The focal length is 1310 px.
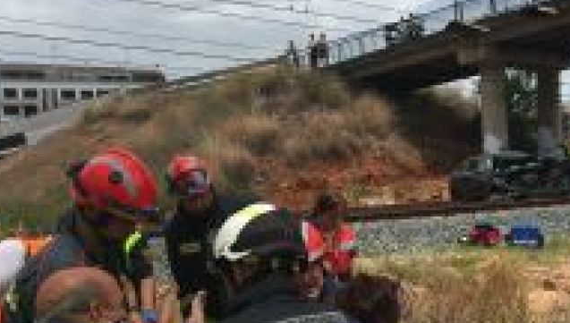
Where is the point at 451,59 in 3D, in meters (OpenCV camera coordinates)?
(6.66, -4.09, 52.29)

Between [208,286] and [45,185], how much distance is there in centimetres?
4260

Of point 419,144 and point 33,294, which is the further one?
point 419,144

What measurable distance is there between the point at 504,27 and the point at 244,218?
45914 millimetres

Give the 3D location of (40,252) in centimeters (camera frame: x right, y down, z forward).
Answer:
(-80, 30, 435)

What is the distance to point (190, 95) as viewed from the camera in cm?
5413

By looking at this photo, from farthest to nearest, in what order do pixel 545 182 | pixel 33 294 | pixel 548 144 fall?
pixel 548 144 → pixel 545 182 → pixel 33 294

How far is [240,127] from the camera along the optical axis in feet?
161

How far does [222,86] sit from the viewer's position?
5351 cm

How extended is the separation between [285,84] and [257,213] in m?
50.6

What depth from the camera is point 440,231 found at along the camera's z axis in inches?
767

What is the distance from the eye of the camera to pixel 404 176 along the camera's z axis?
1947 inches

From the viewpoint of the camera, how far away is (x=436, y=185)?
43.1m

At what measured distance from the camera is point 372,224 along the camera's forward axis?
2036 centimetres

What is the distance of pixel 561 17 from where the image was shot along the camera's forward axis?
148 ft

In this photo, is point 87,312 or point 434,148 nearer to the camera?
point 87,312

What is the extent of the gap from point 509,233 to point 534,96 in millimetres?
44357

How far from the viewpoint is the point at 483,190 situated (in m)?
34.5

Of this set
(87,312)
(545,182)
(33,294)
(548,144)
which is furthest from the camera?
(548,144)

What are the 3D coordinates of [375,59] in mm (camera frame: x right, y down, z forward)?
(3713, -4192, 53759)

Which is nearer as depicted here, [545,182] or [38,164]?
[545,182]

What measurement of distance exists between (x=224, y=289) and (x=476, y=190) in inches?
1244

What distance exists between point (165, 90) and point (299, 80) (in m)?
6.65
